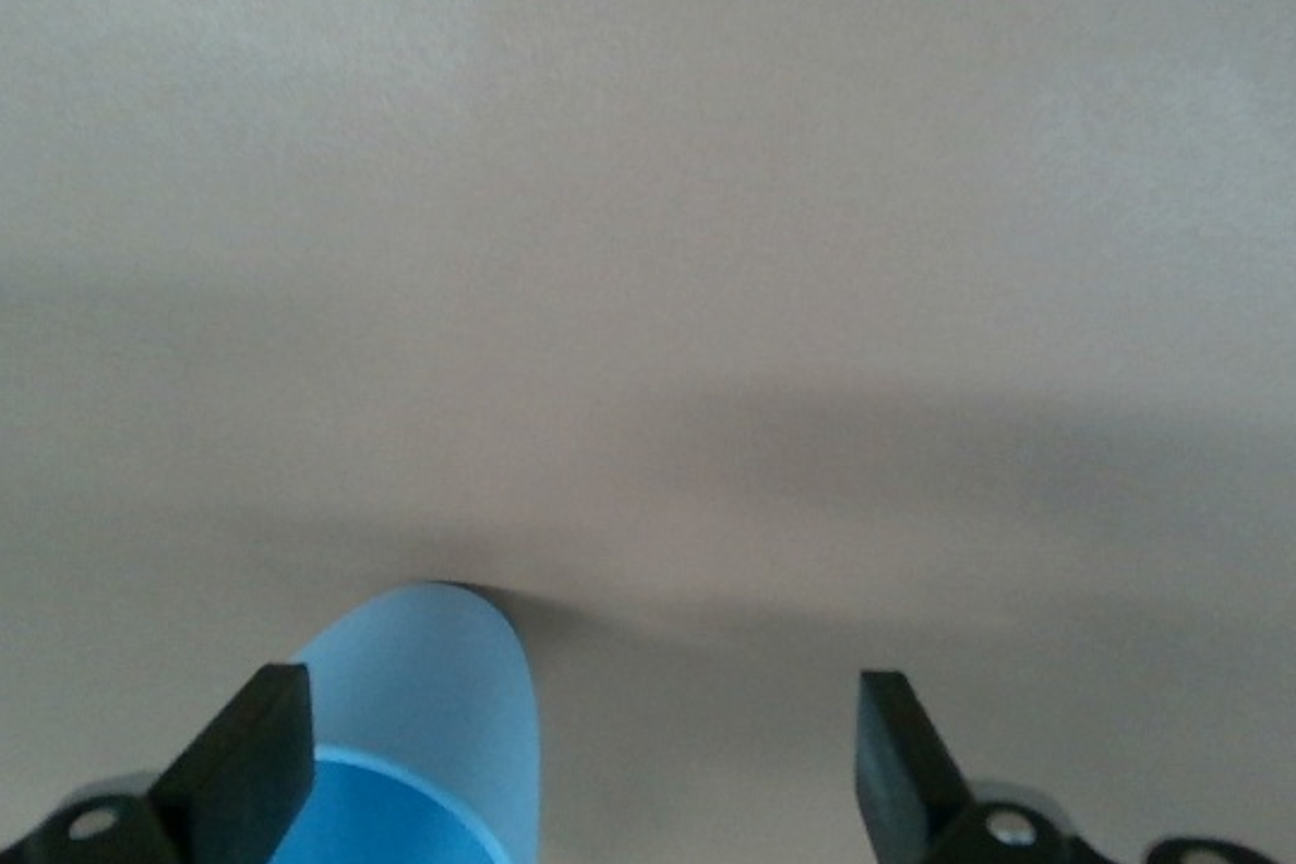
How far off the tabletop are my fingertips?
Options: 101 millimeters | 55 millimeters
101 millimeters
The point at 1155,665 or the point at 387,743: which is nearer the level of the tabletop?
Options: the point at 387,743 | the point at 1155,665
the point at 1155,665
